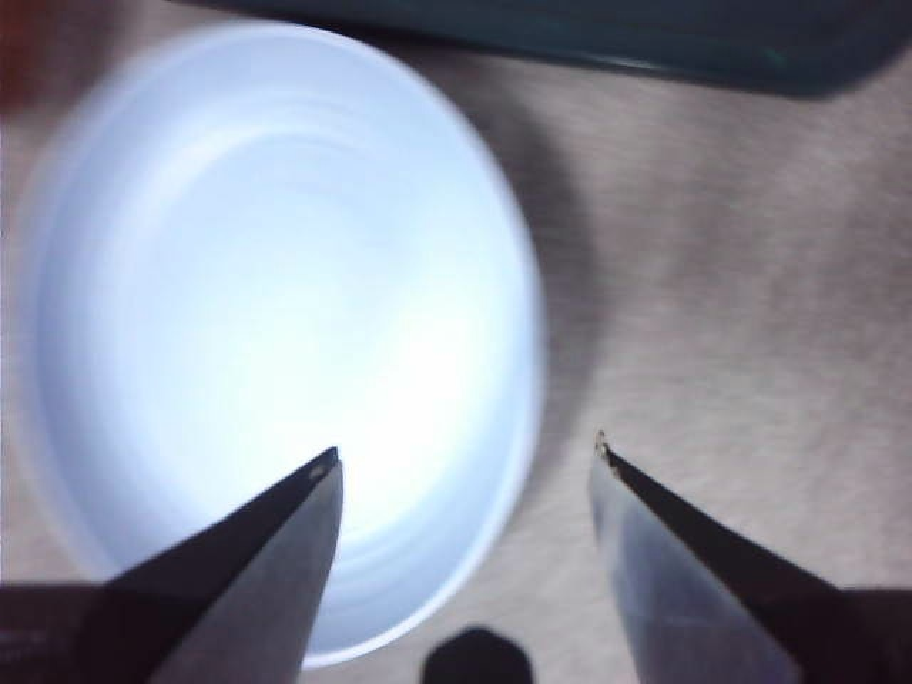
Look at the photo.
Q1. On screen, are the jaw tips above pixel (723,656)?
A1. yes

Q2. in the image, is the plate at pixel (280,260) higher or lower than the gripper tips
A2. higher

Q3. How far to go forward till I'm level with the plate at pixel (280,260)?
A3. about 4.6 inches

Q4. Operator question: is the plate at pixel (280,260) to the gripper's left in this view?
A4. yes

